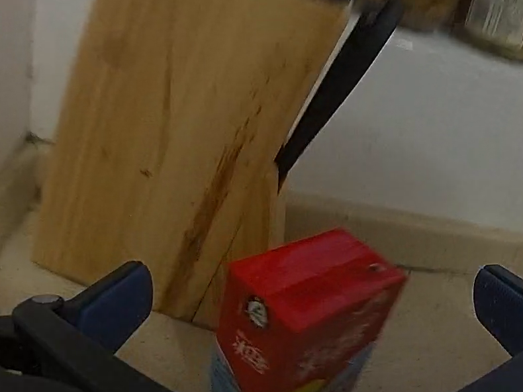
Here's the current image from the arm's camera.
Ignore everything else; how wide is the red drink carton?
A. 16.1 cm B. 7.9 cm C. 11.3 cm D. 23.1 cm
B.
what is distance of the red drink carton to the camera
A. 33.1 cm B. 15.9 cm
B.
how far away is the red drink carton at column 302, row 322 from the knife block at column 177, row 143
A. 10.7 cm B. 5.9 cm
A.
